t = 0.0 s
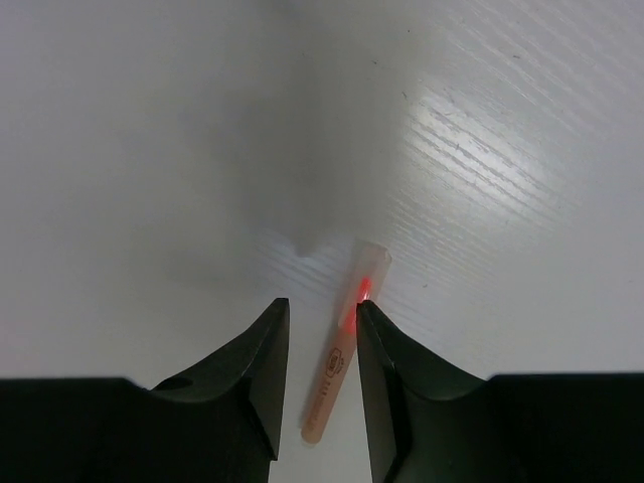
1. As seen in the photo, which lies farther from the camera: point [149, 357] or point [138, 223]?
point [149, 357]
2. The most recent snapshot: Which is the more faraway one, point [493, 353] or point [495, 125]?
point [493, 353]
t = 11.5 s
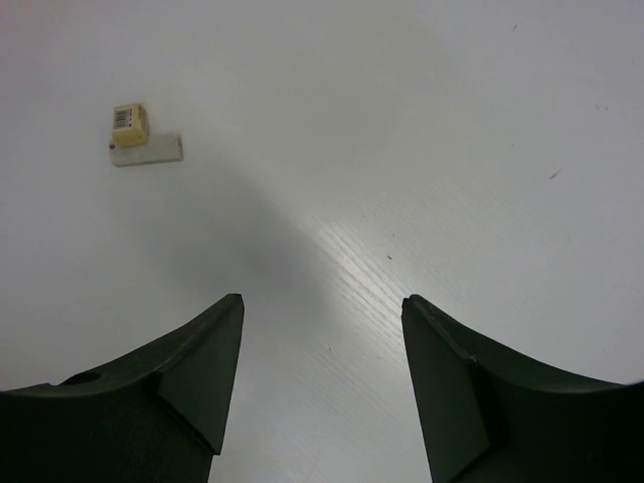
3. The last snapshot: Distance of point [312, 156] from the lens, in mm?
328 mm
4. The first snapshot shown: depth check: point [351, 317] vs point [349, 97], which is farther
point [351, 317]
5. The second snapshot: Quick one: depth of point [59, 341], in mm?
314 mm
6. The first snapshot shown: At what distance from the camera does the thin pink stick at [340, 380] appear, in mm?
200 mm
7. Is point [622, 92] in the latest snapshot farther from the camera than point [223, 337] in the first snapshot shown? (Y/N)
Y
